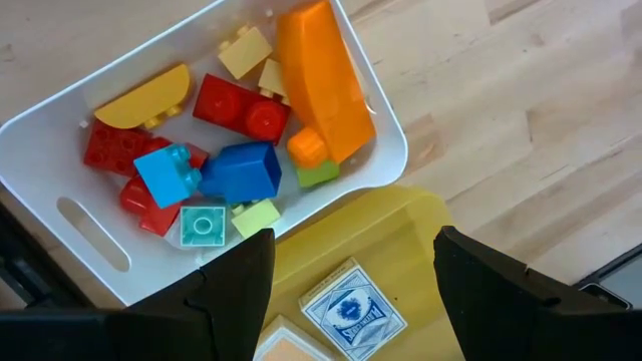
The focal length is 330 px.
(1) Before I do anything, I need to know how wide the light blue block at 202,219 is.
Solution: Best guess: 3.1 centimeters.
(2) Estimate, in the real 3D scene, the distance from the light blue block at 202,219 to the white bin at 47,178.
Solution: That's roughly 9.3 centimeters.
(3) Between the white bin and the light blue block at 202,219, which is nearer the lens?
Solution: The white bin is nearer.
